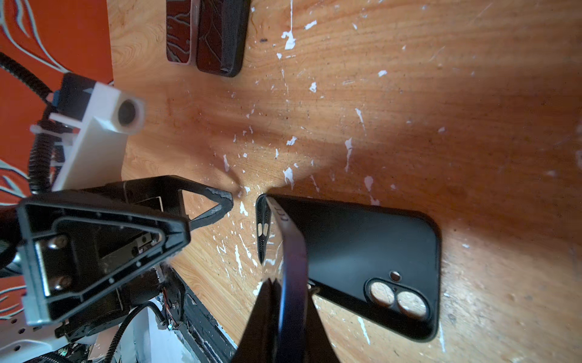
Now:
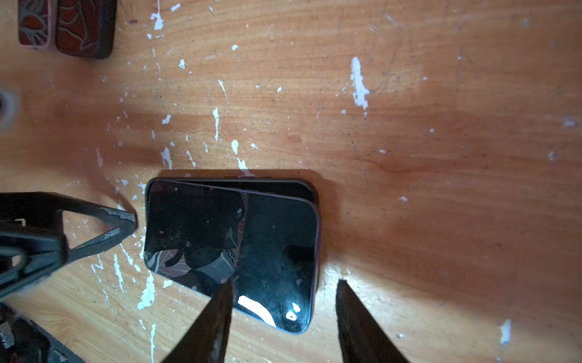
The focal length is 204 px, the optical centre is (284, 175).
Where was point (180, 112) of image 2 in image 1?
[307, 136]
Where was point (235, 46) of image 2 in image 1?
[382, 72]
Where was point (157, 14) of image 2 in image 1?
[289, 32]
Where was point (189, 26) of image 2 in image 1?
[325, 46]
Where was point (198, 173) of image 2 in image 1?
[321, 198]
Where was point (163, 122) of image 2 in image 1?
[287, 143]
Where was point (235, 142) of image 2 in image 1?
[369, 178]
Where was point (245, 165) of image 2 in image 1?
[380, 205]
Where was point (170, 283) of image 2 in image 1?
hidden
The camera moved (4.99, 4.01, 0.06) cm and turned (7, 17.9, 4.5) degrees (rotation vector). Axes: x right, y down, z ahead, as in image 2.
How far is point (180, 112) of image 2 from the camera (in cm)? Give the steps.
Same point in image 1: (307, 136)
Lens distortion: small
Without the rotation = (307, 136) rotated by (-7, -17.9, -4.5) degrees = (241, 162)
Parallax in x = 241 - 180 = 61 px
Pixels from centre = 241 - 284 = -43 px
Depth = (focal length * move right - pixels from centre * move ahead) / parallax = (204 * 4.99 - (-43) * 0.06) / 61 = (1017.96 - (-2.58)) / 61 = 1020.54 / 61 = 16.7 cm
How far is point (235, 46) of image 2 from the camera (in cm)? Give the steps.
Same point in image 1: (382, 72)
Lens distortion: small, but non-square pixels can throw off triangulation
Estimated depth ~ 14.7 cm
